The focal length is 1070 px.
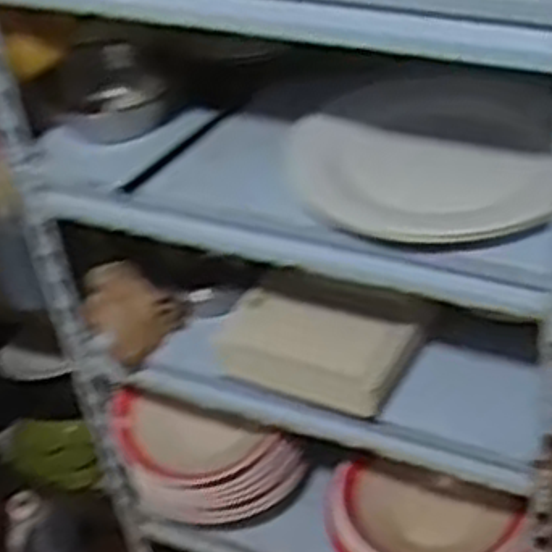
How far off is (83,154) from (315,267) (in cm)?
26.3

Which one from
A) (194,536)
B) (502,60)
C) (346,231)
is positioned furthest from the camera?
(194,536)

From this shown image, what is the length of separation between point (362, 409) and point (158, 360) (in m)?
0.262

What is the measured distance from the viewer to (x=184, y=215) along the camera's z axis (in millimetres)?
1032

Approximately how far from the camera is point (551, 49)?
0.763m

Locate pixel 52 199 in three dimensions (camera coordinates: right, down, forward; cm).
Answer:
(-22.4, -7.6, 109.3)

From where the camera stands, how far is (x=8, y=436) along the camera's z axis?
193.7cm

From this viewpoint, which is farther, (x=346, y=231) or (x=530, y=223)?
(x=346, y=231)

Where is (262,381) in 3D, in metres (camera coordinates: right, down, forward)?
(-0.014, 0.109, 1.096)

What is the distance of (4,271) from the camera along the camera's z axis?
4.939 feet

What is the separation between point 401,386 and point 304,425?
111mm

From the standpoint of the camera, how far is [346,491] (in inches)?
47.93

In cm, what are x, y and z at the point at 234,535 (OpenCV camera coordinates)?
(-5.3, 33.3, 135.9)

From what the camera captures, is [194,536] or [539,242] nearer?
[539,242]

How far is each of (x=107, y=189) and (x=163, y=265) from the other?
21.7 cm

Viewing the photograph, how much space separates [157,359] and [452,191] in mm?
442

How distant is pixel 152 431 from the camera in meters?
1.321

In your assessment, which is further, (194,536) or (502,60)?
(194,536)

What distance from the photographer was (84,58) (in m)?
1.110

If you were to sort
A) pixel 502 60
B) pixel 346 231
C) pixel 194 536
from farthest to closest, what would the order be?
1. pixel 194 536
2. pixel 346 231
3. pixel 502 60

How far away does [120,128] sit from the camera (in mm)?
1106

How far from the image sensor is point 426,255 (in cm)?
93.0

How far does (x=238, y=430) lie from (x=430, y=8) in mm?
652
